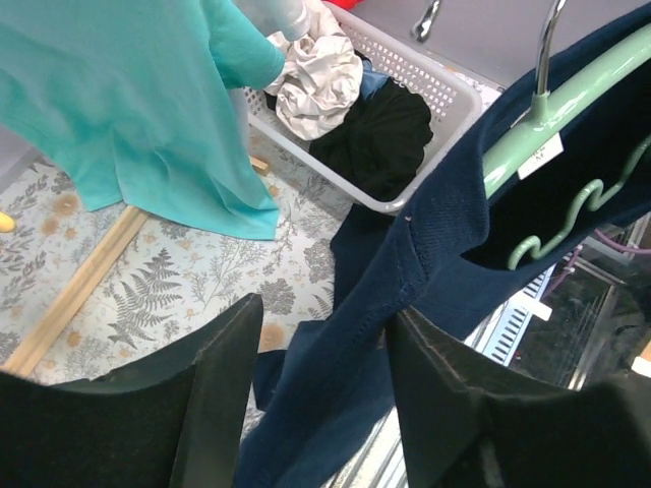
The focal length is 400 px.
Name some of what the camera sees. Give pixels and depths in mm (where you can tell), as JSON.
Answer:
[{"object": "teal shirt", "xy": [133, 113], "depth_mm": 506}, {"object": "t-shirt", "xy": [427, 245], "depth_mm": 123}, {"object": "hanger", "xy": [570, 92]}]

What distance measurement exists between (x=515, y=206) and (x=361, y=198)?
1.142ft

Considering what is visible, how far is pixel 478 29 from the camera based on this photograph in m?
0.740

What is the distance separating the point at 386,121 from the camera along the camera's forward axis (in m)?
0.608

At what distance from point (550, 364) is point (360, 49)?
58.9 cm

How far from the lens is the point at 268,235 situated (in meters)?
0.632

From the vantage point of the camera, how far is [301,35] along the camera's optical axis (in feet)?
1.267

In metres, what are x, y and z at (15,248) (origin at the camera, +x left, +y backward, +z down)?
(0.503, -0.629, -0.002)

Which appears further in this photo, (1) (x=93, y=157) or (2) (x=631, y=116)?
(1) (x=93, y=157)

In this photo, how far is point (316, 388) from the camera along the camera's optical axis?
0.141 meters

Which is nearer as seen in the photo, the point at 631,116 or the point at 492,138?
the point at 492,138

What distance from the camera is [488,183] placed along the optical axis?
125mm

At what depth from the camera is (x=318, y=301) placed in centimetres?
60.5

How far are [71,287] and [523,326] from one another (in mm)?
674

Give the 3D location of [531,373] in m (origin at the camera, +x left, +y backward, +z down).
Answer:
(-0.296, -0.572, 0.181)

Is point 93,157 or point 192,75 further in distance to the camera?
point 93,157

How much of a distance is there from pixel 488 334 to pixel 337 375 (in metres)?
0.516

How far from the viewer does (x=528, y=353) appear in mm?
581
